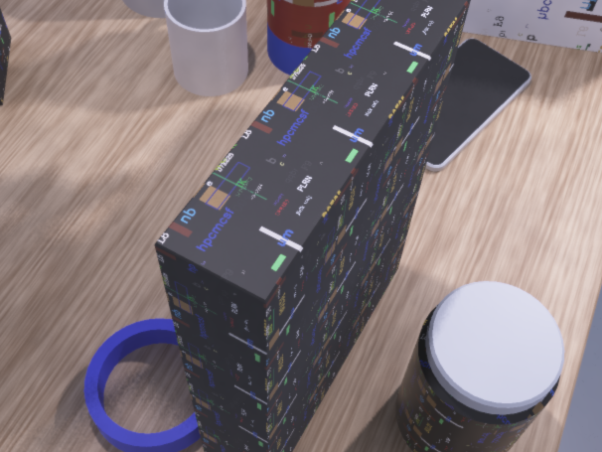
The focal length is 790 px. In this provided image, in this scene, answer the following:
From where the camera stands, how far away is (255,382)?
37.7 cm

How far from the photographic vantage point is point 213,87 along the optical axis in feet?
2.356

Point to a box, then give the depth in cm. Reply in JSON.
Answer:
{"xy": [308, 222], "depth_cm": 31.9}

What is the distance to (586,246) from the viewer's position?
0.652 meters

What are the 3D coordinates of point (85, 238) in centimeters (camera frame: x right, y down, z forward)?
(-17.3, 1.0, 64.2)

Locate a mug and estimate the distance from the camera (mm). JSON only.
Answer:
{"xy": [208, 50], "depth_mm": 678}

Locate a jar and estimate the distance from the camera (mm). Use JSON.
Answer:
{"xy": [478, 376], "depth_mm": 448}

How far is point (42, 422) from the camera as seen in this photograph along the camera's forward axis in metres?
0.561

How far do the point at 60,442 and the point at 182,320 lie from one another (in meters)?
0.245

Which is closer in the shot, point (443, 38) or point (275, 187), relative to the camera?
point (275, 187)

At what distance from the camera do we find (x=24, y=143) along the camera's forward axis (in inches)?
27.22

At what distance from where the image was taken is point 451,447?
0.502 metres

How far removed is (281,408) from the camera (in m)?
0.435

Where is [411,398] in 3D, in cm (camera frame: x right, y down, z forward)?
(7.2, 11.2, 50.8)

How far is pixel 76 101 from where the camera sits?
719 mm

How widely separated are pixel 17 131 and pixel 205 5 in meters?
0.201

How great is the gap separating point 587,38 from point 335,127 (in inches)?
20.32

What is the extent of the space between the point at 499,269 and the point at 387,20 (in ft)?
1.022
